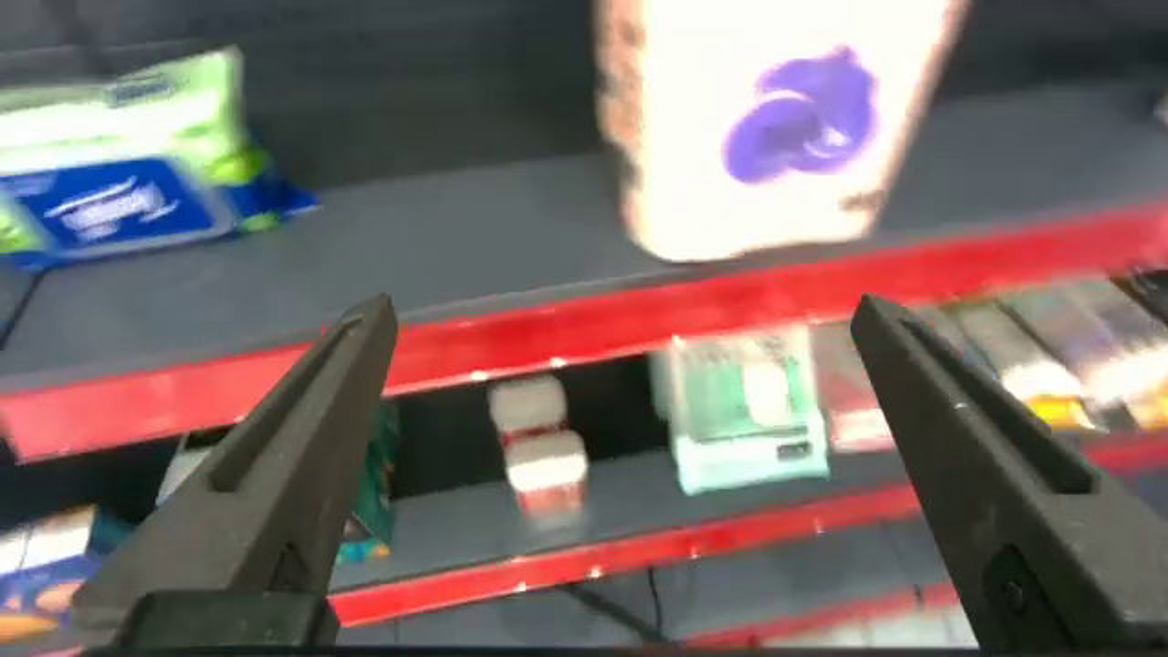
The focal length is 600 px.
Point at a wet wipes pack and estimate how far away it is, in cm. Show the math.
Position in the image: (126, 156)
Opposite edges: (129, 75), (161, 247)
Apparent span = √((161 − 129)² + (247 − 75)²) = 175 px
Actual span ≈ 9.9 cm
Depth = focal length × actual span / apparent span = 600 × 9.9 / 175 = 33.9 cm
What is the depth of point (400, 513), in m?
0.685
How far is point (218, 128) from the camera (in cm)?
32.7
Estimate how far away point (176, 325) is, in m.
0.336
